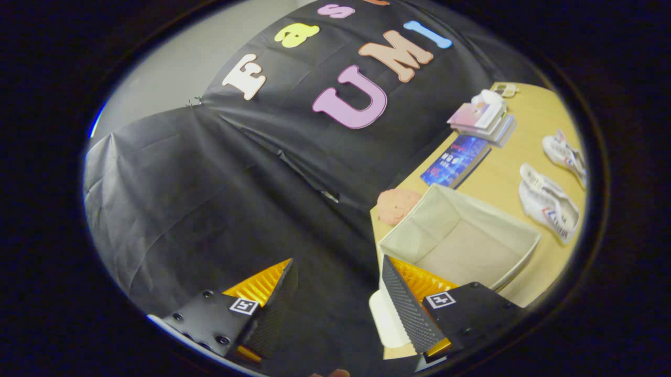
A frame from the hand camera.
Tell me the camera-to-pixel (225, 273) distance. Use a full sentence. The distance between the lens and pixel (225, 273) is 0.422 m.
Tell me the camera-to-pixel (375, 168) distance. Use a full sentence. The distance between the lens and pixel (375, 168) is 0.882 m.
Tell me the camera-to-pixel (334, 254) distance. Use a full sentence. The distance between the lens and pixel (334, 254) is 0.739 m.
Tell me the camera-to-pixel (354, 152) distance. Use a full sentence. The distance between the lens and pixel (354, 152) is 0.843 m.
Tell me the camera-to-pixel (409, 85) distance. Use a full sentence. The distance between the lens and pixel (409, 85) is 0.628 m.
